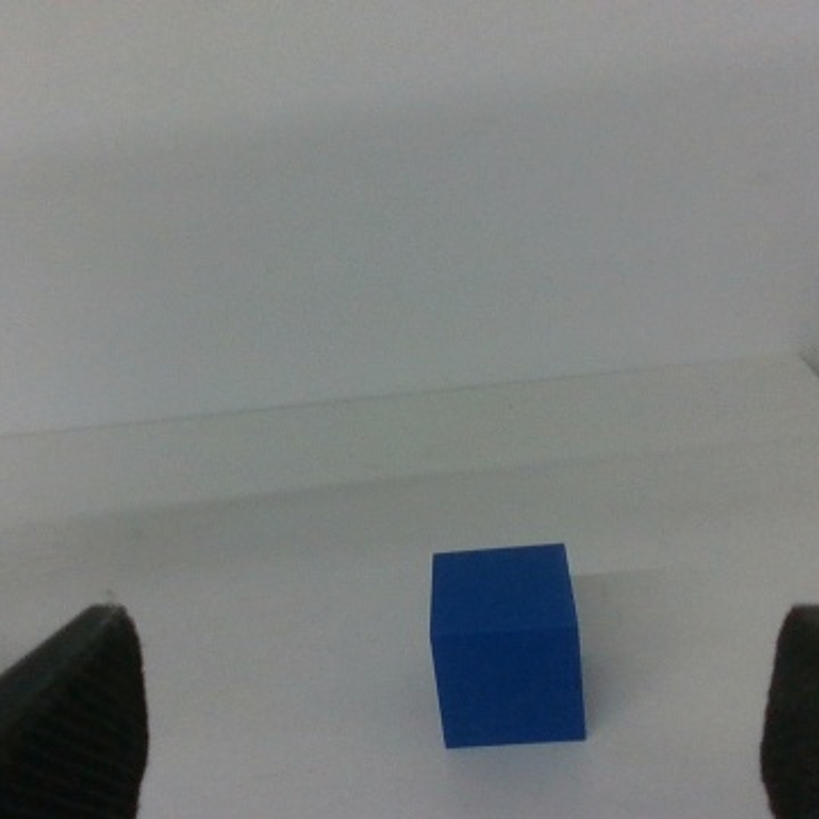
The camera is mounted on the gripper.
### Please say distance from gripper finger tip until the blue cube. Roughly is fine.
I'd put it at 229 mm.

